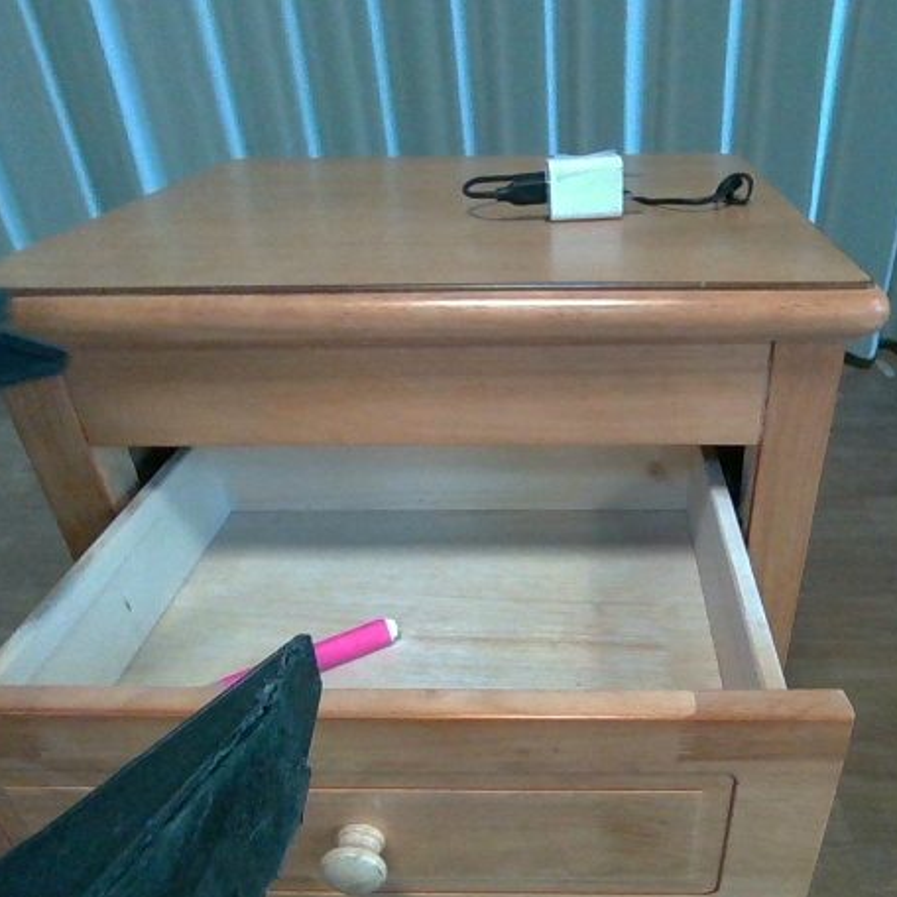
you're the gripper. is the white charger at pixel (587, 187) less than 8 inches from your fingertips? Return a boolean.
false
